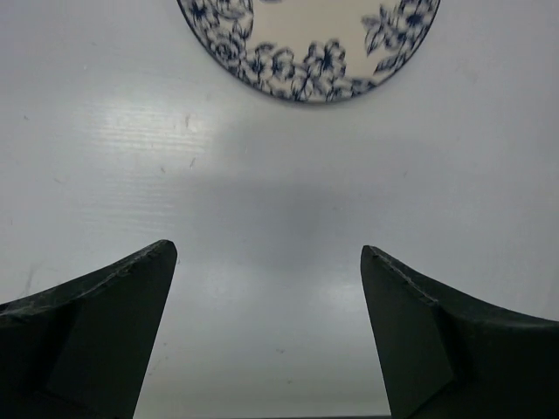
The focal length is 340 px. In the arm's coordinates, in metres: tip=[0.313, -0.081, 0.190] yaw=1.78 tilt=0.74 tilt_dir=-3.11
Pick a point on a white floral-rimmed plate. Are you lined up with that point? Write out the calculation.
White floral-rimmed plate: pixel (298, 50)
Where the gripper would land if it went straight down: (243, 200)
Gap right in the picture ≈ 0.049 m
Gap up in the picture ≈ 0.135 m
Picture right, in the arm's axes = (cos(yaw), sin(yaw)) = (cos(1.78), sin(1.78)) = (-0.208, 0.978)
Picture up, in the arm's axes = (-sin(yaw), cos(yaw)) = (-0.978, -0.208)
Move = gap right × picture right + gap up × picture up = 0.049 × (-0.208, 0.978) + 0.135 × (-0.978, -0.208) = (-0.142, 0.020) m
New position = tip + move = (0.313, -0.081) + (-0.142, 0.020) = (0.171, -0.061) m
Length of the move = √((-0.142)² + 0.020²) = 0.143 m
Lined up (within 0.02 m)? 0.143 ≥ 0.02, so no
